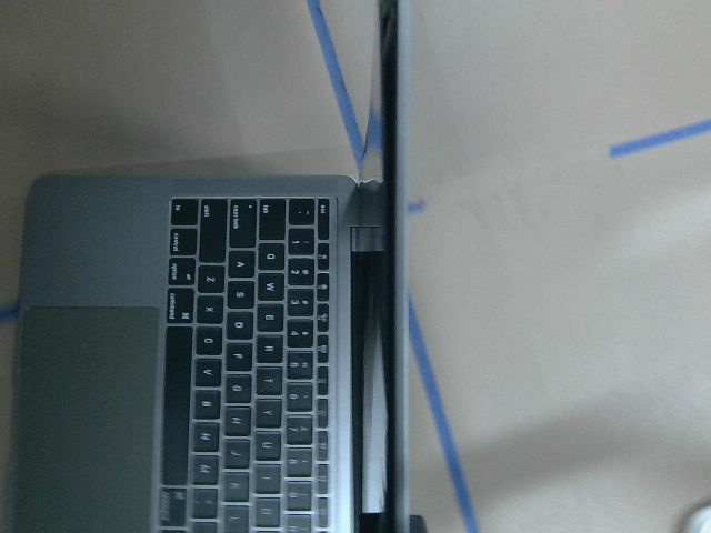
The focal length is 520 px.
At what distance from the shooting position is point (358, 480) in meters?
0.304

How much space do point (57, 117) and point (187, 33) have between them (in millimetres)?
106

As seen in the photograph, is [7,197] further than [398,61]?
Yes

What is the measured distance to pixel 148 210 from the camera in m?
0.321

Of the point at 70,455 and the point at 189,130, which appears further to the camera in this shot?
the point at 189,130

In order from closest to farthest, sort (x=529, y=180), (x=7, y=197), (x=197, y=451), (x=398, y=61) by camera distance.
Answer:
(x=398, y=61) < (x=197, y=451) < (x=7, y=197) < (x=529, y=180)

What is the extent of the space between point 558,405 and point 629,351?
7.6 cm

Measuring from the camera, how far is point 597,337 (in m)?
0.402

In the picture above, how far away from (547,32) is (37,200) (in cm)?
40.3

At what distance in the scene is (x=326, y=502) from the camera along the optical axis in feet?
0.992

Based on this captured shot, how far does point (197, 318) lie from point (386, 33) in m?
0.226

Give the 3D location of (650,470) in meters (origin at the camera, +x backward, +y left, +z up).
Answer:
(-0.396, -0.227, -0.155)

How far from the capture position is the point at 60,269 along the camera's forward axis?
317 mm

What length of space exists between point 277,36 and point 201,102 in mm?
76

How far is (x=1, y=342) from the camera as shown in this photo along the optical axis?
1.060 ft

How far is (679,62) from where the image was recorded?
17.72 inches

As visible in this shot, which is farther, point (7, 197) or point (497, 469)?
point (497, 469)

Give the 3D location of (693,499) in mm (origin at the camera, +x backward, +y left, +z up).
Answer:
(-401, -264, -180)

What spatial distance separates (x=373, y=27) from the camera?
0.395 metres

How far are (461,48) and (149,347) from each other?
0.319 meters

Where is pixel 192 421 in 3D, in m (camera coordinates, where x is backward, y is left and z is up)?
(-0.307, 0.097, -0.090)

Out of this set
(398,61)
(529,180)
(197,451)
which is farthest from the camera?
(529,180)

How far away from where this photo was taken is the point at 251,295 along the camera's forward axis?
0.315 m
